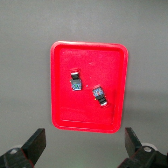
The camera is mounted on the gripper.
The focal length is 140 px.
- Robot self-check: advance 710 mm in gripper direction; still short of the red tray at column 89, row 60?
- Nope
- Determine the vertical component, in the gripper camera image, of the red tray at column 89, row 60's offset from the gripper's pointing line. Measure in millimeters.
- Nudge it 125 mm up.
